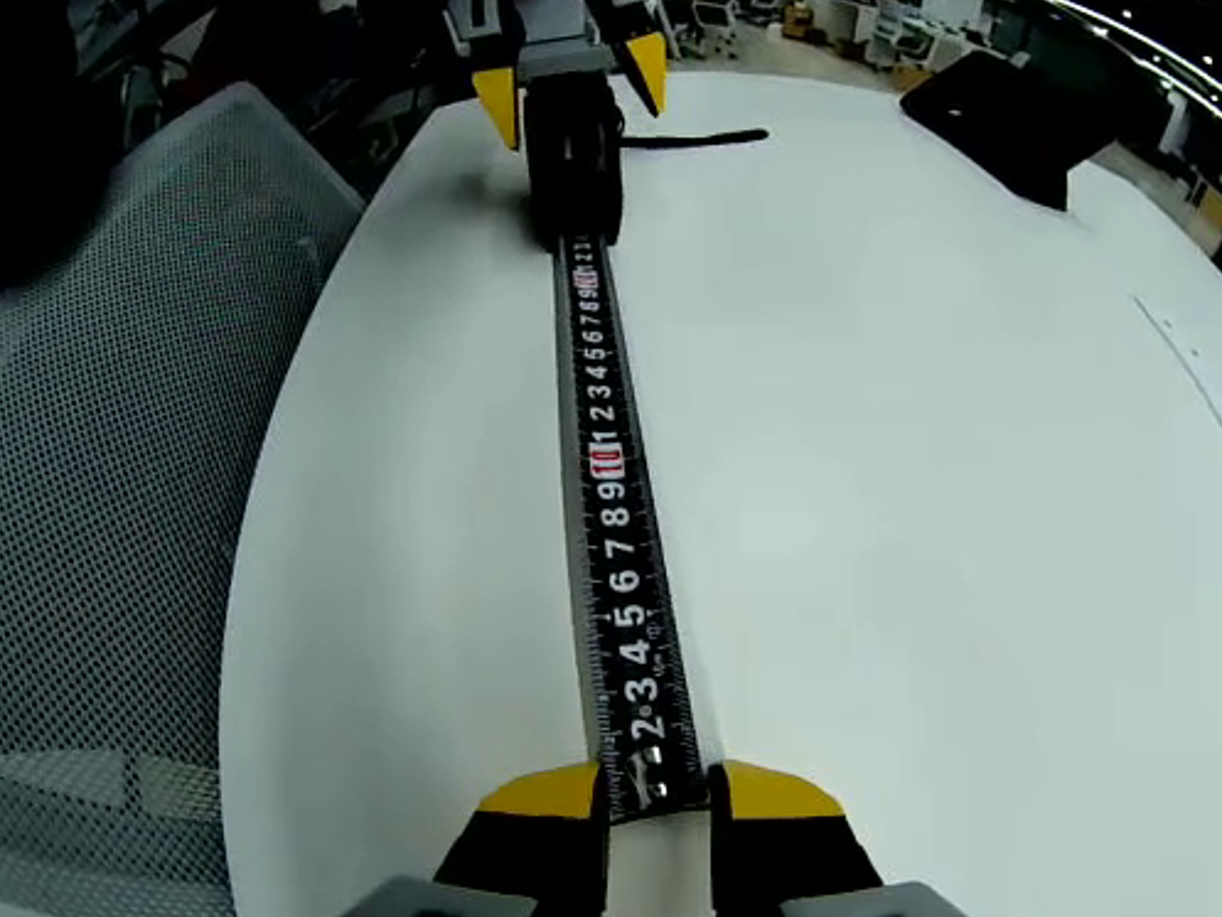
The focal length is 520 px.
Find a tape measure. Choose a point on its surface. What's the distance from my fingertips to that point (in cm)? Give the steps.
Where the fingertips would meet: pixel (677, 741), depth: about 12.5 cm
Tape measure: pixel (633, 662), depth: about 12.6 cm
Forward = object depth - fingertip depth = 12.6 - 12.5 = 0.1 cm
Right of the fingertips: about -1.1 cm
Down from the fingertips: about -2.2 cm
Straight-line distance = sqrt(forward^2 + right^2 + down^2) = sqrt(0.1^2 + (-1.1)^2 + (-2.2)^2) = 2.5 cm
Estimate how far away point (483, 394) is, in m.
0.183
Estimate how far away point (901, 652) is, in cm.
14.1
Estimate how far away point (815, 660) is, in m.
0.140
